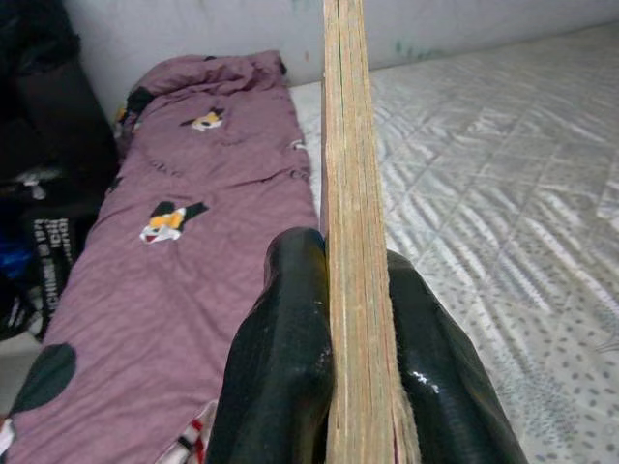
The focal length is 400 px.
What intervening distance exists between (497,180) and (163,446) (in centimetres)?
64.5

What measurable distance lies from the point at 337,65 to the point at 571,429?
0.427m

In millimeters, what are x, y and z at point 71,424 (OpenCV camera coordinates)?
(-259, 209, 424)

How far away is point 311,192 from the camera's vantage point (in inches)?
29.23

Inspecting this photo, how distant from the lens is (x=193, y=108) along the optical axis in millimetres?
1102

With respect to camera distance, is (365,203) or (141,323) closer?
(365,203)

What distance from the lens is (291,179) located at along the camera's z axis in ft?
2.493

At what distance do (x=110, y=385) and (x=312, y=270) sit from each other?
1.561 ft

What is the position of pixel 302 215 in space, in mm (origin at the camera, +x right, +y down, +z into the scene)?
(-16, -27, 659)

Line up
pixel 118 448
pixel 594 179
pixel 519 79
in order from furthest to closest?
pixel 519 79, pixel 594 179, pixel 118 448

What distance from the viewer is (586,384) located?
398 mm

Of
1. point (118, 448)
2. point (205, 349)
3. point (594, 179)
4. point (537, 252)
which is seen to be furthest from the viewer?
point (594, 179)

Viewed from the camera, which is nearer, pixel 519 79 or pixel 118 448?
pixel 118 448

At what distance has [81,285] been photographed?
615 millimetres

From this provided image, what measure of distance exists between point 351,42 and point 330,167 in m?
0.040

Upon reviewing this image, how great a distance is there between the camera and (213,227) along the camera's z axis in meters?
0.674

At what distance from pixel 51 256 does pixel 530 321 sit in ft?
3.395

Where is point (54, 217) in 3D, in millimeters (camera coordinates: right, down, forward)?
(-626, -34, 958)

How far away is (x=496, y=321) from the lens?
1.542 feet

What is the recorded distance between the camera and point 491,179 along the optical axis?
704 mm

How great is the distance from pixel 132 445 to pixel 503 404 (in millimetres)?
374

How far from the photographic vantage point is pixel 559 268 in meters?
0.520

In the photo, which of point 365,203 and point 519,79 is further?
point 519,79
